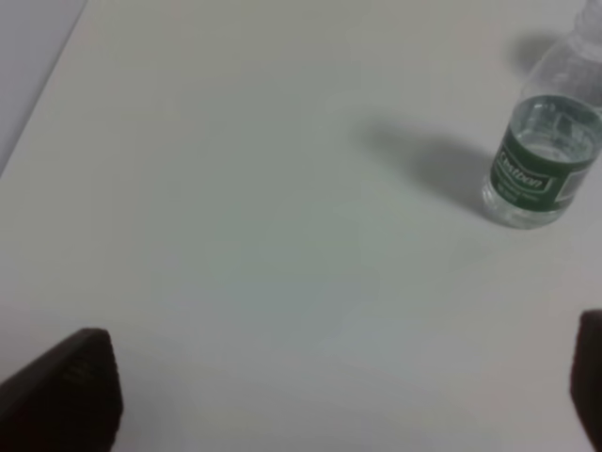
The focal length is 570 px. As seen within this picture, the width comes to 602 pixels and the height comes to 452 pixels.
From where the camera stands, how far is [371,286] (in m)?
0.38

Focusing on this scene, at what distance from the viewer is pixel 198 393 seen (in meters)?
0.34

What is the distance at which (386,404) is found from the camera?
329 millimetres

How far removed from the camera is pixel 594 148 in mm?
335

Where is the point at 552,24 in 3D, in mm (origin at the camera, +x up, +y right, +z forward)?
(193, 248, 566)

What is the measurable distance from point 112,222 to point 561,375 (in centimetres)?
31.3

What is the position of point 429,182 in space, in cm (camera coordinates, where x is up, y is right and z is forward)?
(3.0, 9.9, 43.7)

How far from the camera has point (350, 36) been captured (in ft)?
1.84

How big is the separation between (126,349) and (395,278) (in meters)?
0.18

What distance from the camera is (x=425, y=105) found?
493 millimetres

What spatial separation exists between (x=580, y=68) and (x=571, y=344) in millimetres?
162

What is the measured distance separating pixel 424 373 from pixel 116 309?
198 mm

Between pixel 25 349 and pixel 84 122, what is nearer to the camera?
pixel 25 349

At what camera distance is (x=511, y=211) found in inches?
15.63

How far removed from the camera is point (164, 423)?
324 millimetres

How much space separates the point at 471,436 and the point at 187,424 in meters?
0.16

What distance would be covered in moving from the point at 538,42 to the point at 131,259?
42.2 centimetres

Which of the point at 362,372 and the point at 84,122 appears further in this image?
the point at 84,122

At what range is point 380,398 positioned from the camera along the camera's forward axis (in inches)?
13.02

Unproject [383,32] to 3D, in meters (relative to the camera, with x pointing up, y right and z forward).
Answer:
(0.186, 0.081, 0.564)
